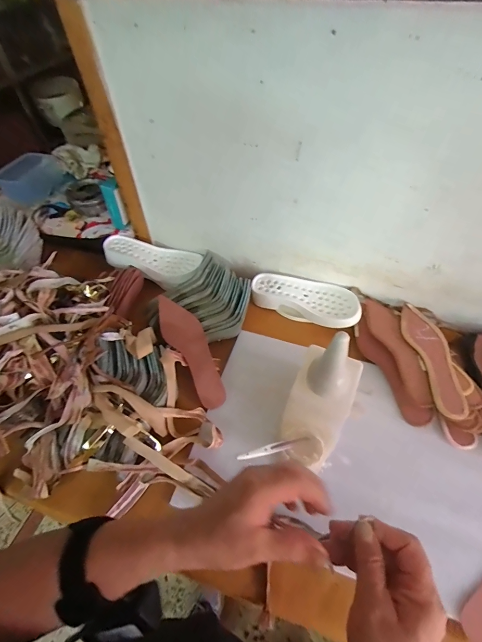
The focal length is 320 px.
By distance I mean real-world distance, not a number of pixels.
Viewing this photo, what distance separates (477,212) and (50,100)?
94.57 inches

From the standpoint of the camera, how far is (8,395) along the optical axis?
1.763 feet

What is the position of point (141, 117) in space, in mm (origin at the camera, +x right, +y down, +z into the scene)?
(-182, -372, 582)

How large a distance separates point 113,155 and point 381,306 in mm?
668

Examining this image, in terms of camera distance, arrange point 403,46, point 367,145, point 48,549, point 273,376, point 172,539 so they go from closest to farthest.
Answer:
point 172,539 → point 48,549 → point 403,46 → point 367,145 → point 273,376

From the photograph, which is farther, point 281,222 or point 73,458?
point 281,222

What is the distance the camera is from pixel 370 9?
401 millimetres

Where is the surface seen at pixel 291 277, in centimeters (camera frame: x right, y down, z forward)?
(12.4, -10.6, 78.0)

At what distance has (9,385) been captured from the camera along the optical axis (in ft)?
1.667

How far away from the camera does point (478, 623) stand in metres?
0.426

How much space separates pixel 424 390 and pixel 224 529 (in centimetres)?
49.8

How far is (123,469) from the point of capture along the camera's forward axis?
0.524 m

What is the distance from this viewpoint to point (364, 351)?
2.265ft

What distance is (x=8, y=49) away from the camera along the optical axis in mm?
1668

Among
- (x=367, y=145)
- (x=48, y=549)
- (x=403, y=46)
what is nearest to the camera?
(x=48, y=549)

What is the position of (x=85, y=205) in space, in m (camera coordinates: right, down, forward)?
(-0.403, -0.300, 0.824)

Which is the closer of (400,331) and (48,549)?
(48,549)

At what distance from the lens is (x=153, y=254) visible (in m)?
0.800

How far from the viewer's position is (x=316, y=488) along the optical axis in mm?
272

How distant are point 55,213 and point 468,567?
3.673 ft

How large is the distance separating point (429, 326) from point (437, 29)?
19.18 inches

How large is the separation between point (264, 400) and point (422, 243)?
1.391 ft

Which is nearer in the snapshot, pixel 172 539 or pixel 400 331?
pixel 172 539
